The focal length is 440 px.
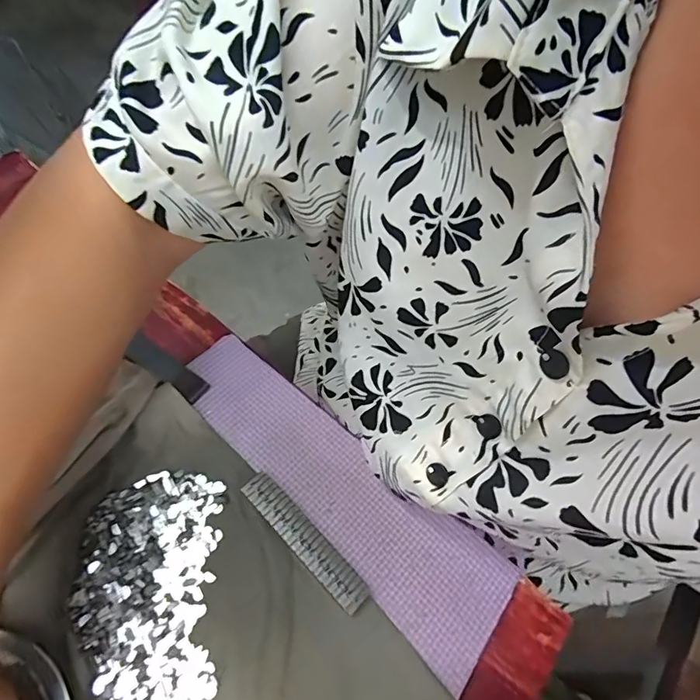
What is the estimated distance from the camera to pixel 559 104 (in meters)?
0.12

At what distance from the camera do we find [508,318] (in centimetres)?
18.9

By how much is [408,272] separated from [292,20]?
4.28 inches

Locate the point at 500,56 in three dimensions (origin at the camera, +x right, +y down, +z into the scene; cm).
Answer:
(4.2, -8.2, 12.2)

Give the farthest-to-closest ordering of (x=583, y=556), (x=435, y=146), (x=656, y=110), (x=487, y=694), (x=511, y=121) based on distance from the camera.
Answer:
1. (x=487, y=694)
2. (x=583, y=556)
3. (x=435, y=146)
4. (x=511, y=121)
5. (x=656, y=110)

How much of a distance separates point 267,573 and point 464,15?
28.6 centimetres

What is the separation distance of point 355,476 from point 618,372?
189mm

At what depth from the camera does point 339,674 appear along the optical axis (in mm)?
247

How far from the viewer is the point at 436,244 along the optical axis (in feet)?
0.64

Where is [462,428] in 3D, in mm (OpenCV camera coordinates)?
(58, 40, 226)

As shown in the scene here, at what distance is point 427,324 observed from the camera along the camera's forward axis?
21.2cm

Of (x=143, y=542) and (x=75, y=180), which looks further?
(x=143, y=542)

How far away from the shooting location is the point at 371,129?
181 mm

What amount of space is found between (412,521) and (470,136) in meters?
0.23

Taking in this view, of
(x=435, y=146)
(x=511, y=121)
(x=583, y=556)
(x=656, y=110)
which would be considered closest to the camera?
(x=656, y=110)

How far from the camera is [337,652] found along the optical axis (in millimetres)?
253

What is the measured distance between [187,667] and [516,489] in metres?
0.20

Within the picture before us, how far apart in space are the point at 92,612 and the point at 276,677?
10.7cm

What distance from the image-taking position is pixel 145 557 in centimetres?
25.7

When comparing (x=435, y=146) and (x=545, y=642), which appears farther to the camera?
(x=545, y=642)

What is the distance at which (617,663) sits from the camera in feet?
2.13

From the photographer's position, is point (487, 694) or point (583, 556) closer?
point (583, 556)

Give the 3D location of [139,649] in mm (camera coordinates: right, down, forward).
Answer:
(-114, 162, 238)
